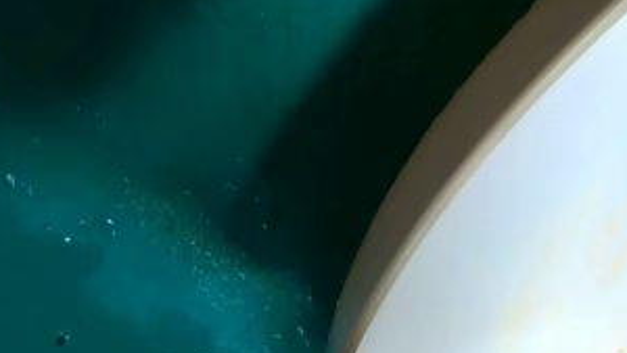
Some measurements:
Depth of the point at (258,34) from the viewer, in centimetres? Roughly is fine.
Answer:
Its depth is about 9 centimetres.
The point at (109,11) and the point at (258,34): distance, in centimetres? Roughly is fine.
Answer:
About 2 centimetres, straight-line.
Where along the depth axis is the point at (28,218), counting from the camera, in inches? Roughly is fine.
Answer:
Somewhere near 4 inches.
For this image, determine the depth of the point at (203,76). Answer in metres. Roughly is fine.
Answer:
0.09 metres, roughly.
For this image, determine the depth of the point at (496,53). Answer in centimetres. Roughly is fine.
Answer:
Its depth is about 9 centimetres.
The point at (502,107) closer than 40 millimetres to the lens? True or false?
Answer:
False
